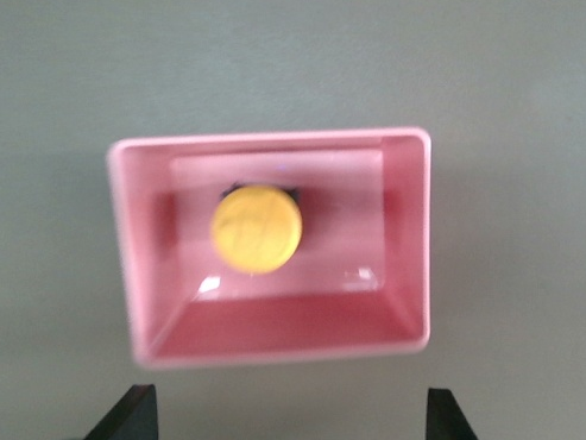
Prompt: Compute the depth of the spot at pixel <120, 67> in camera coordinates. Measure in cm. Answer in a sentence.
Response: The spot at pixel <120, 67> sits 27.6 centimetres from the camera.

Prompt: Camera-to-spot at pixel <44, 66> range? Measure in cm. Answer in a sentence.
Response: The spot at pixel <44, 66> has a depth from the camera of 27.5 centimetres.

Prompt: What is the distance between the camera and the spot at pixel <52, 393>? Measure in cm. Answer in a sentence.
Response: The estimated depth of the spot at pixel <52, 393> from the camera is 30.6 centimetres.

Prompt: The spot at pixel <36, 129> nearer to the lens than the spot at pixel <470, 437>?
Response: No

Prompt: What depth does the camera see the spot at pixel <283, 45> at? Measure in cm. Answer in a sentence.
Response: In camera coordinates, the spot at pixel <283, 45> has a depth of 27.5 centimetres.

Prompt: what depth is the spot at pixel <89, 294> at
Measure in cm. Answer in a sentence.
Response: The spot at pixel <89, 294> lies at roughly 29.7 centimetres from the camera.

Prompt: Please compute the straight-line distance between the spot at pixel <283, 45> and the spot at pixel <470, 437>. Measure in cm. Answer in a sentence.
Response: Going straight from the spot at pixel <283, 45> to the spot at pixel <470, 437> covers 23.2 centimetres.

